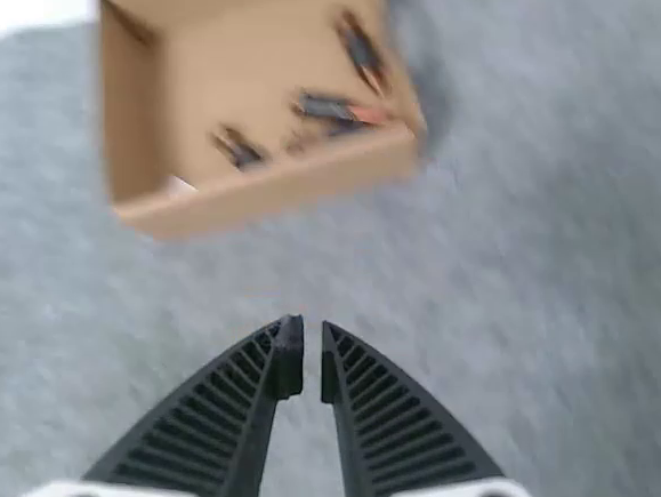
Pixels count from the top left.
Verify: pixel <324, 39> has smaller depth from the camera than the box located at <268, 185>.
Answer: no
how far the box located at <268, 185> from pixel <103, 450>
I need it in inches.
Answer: Somewhere around 8.3 inches.
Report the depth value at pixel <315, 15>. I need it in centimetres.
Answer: It's 40.2 centimetres away.
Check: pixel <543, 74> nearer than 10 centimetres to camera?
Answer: no
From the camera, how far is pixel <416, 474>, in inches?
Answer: Close to 3.3 inches.
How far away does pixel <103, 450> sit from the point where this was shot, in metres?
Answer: Pixel <103, 450> sits about 0.352 metres away.
